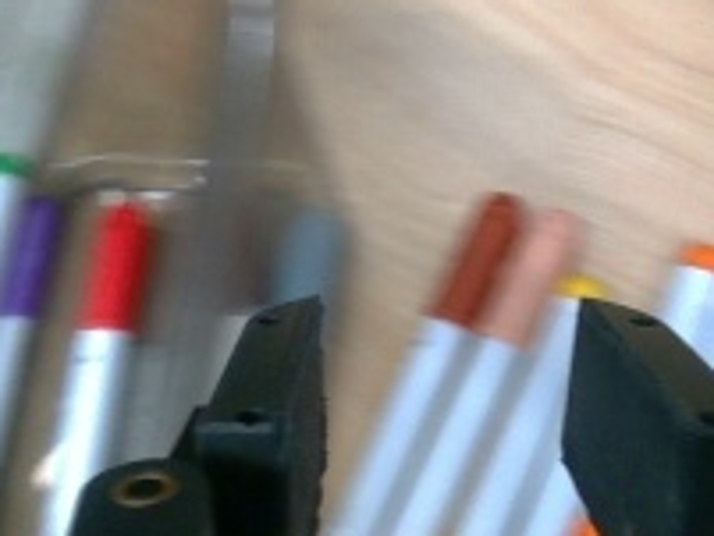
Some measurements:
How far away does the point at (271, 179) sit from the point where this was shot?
Approx. 29 centimeters.
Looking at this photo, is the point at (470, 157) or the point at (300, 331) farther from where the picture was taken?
The point at (470, 157).
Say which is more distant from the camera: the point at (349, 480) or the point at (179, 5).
The point at (179, 5).
